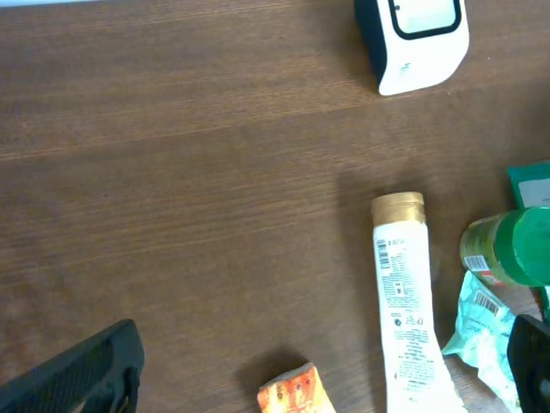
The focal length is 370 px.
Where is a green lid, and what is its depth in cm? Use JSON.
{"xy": [536, 240], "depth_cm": 30.2}
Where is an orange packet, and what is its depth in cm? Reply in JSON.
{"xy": [295, 394], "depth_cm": 29.9}
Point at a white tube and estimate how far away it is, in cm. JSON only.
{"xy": [422, 391], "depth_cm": 30.7}
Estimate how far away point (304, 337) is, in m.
0.337
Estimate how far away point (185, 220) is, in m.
0.337
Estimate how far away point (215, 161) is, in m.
0.353
